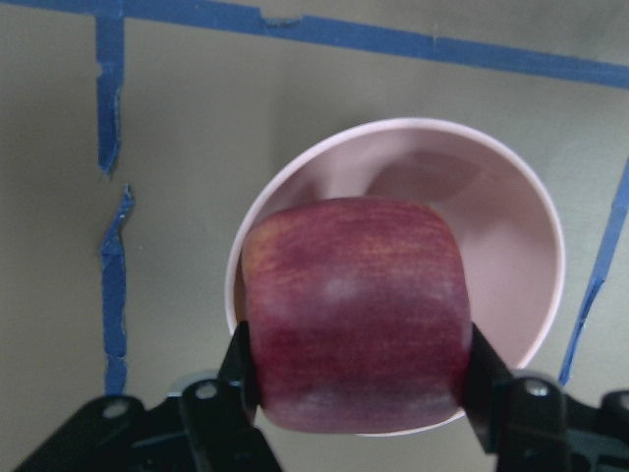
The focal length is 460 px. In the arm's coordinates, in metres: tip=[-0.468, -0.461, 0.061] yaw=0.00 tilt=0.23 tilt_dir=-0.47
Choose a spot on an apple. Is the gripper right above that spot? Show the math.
Apple: pixel (357, 305)
Where the gripper would land: (355, 346)
Gap right in the picture ≈ -0.007 m
Gap up in the picture ≈ 0.031 m
Picture right, in the arm's axes = (cos(yaw), sin(yaw)) = (cos(0.00), sin(0.00)) = (1.000, 0.000)
Picture up, in the arm's axes = (-sin(yaw), cos(yaw)) = (0.000, 1.000)
Move = gap right × picture right + gap up × picture up = -0.007 × (1.000, 0.000) + 0.031 × (0.000, 1.000) = (-0.007, 0.031) m
Target = tip + move = (-0.468, -0.461) + (-0.007, 0.031) = (-0.475, -0.430) m
Distance to move = √((-0.007)² + 0.031²) = 0.032 m
Lined up (within 0.02 m)? 0.032 ≥ 0.02, so no
